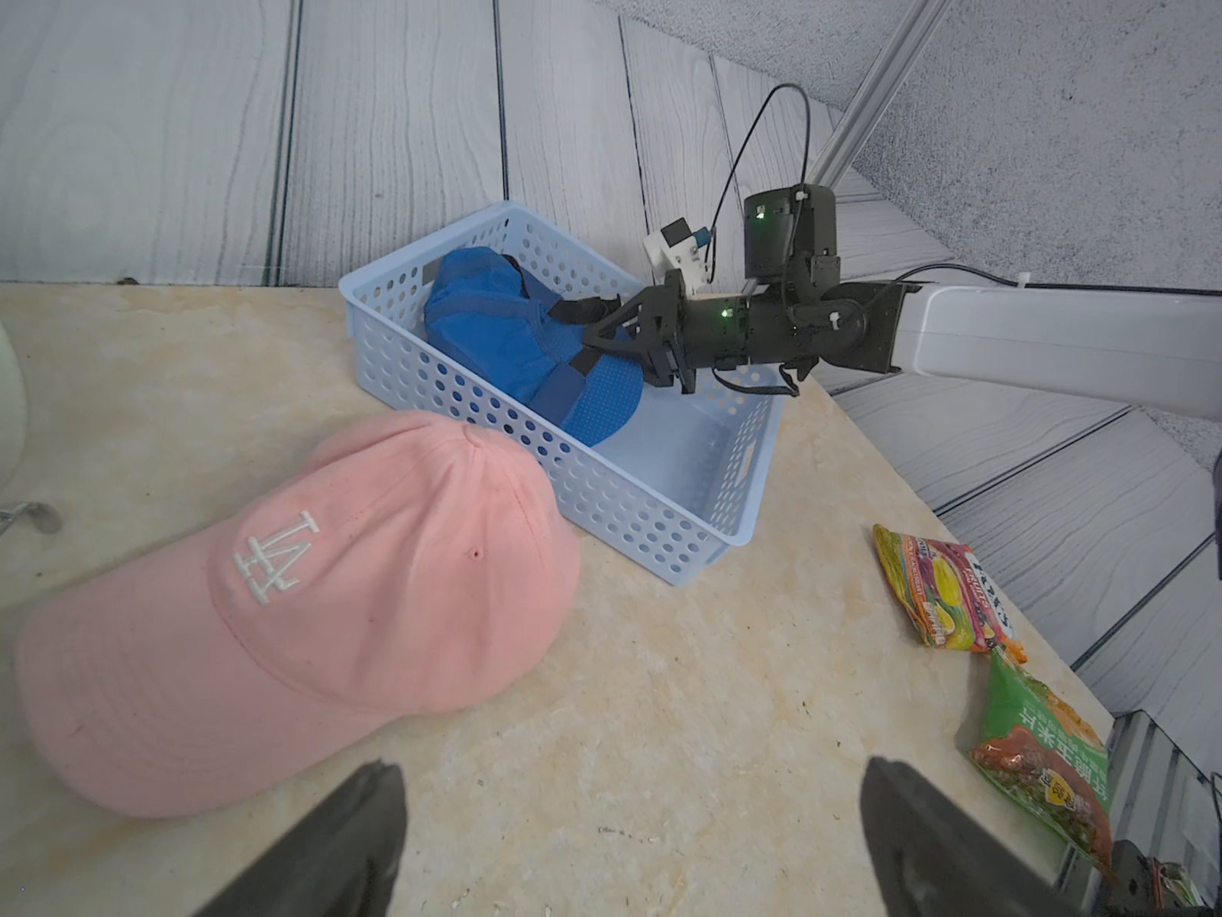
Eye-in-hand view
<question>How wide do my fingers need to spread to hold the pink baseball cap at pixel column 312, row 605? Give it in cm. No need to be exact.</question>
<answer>12</answer>
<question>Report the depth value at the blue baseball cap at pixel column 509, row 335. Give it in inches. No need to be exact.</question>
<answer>17</answer>
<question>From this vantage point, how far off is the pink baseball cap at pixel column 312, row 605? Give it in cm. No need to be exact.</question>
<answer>23</answer>
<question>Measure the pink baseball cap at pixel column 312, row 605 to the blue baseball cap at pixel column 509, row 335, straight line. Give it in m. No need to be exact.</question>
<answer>0.26</answer>
